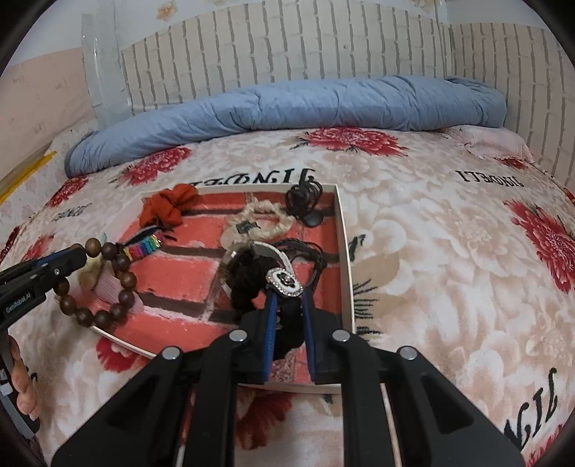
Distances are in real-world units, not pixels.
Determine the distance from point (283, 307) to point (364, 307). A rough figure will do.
Approximately 10 centimetres.
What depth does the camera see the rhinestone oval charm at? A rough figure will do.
It's 12 centimetres away.
